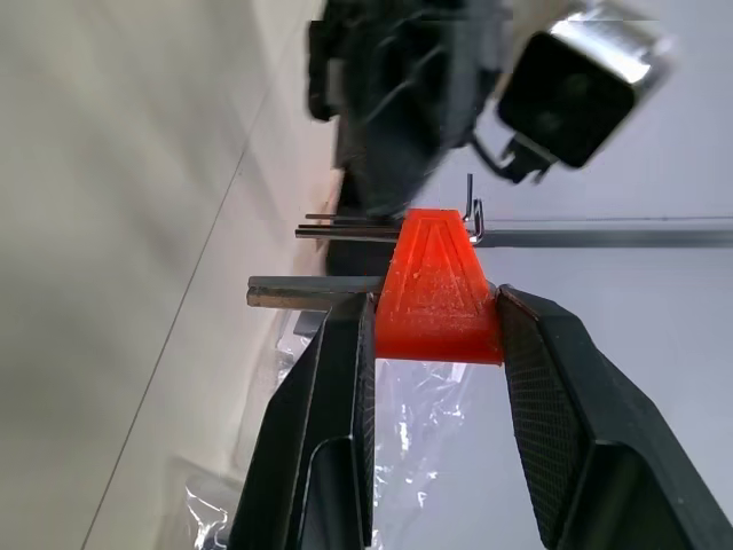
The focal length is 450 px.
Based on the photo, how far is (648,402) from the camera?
63 millimetres

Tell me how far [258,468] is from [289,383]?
0.047ft

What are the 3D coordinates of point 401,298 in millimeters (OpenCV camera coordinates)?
(9, 5, 102)

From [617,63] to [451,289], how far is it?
0.091 meters

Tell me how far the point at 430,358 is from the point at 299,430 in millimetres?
39

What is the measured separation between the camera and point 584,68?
13.5 centimetres

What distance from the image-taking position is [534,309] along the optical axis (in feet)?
0.259

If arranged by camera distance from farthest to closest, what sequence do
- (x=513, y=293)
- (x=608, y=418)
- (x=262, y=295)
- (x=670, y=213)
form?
(x=670, y=213), (x=262, y=295), (x=513, y=293), (x=608, y=418)

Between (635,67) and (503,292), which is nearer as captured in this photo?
(503,292)

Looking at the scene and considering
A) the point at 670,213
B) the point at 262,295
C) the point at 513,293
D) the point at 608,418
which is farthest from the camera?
the point at 670,213

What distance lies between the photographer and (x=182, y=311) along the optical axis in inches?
9.89

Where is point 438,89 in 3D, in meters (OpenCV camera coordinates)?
(0.021, -0.051, 0.124)

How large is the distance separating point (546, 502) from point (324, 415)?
0.122ft

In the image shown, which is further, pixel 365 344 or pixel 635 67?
pixel 635 67

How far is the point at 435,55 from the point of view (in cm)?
11.5

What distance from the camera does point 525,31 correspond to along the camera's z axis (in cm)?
13.6

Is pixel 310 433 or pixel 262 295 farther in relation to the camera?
pixel 262 295

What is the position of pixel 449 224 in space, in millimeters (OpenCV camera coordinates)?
(24, -14, 123)

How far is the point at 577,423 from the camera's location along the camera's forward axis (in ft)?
0.195

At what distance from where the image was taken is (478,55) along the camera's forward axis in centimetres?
13.0

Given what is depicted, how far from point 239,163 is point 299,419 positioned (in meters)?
0.268

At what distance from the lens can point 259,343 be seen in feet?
1.183
